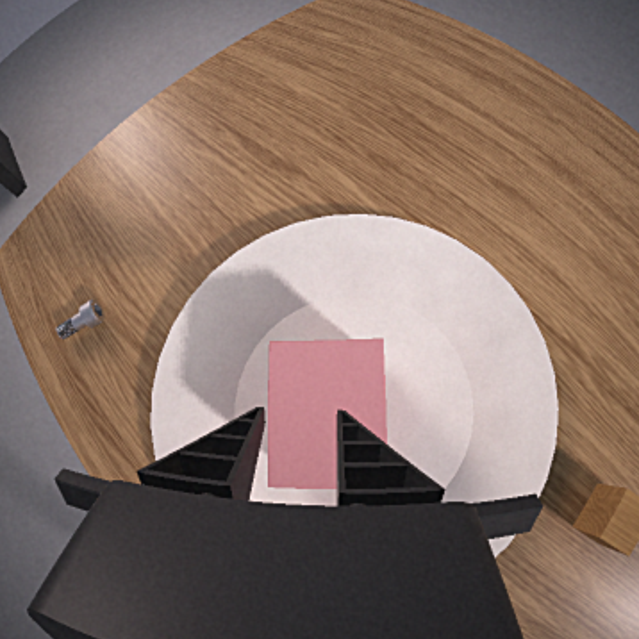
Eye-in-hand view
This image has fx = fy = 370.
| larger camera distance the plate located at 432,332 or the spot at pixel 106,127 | The spot at pixel 106,127. |
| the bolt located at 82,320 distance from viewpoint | 230mm. |
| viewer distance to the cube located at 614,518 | 145mm. |
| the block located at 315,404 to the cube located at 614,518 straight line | 189mm. |
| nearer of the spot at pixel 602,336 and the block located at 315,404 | The block located at 315,404. |
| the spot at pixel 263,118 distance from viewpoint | 286mm. |
